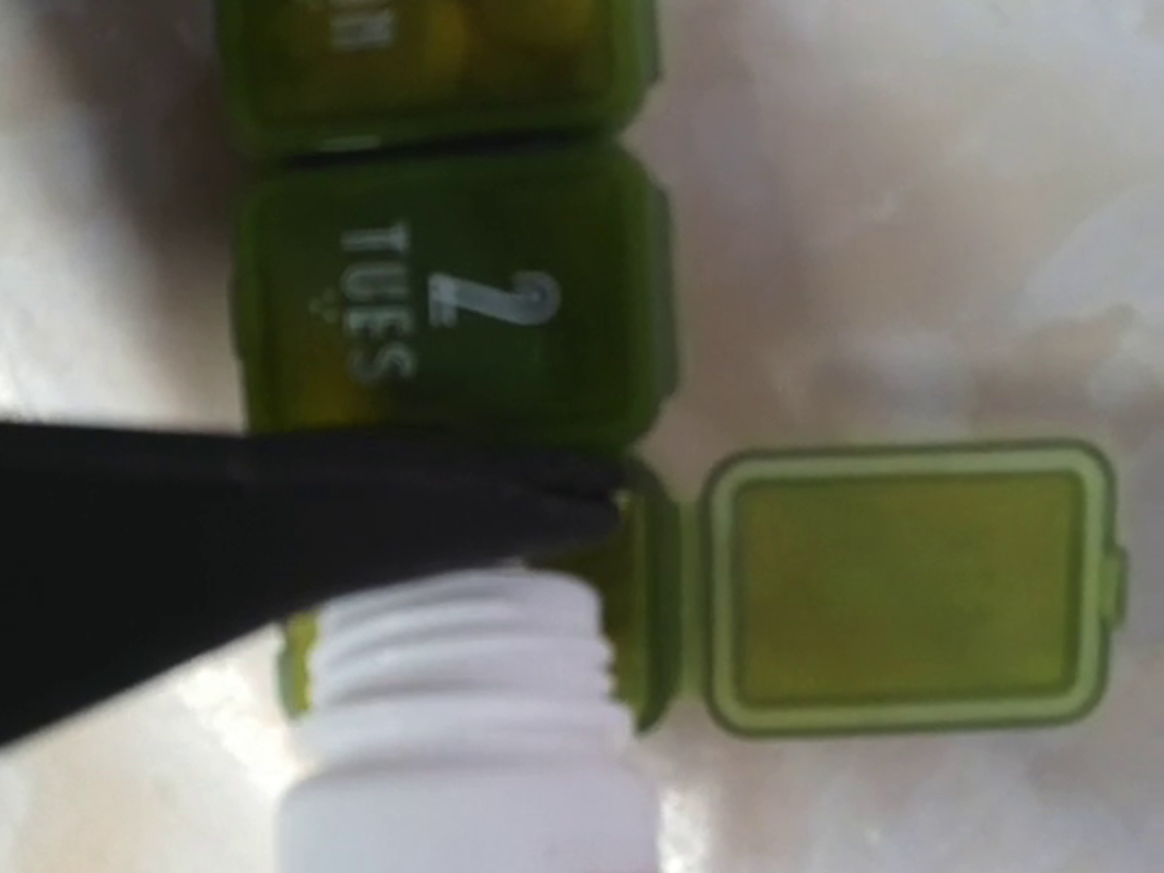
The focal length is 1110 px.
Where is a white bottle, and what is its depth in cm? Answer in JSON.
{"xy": [472, 789], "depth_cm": 7.6}
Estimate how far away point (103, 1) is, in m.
0.130
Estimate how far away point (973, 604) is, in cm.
10.1
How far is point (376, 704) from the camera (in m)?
0.081
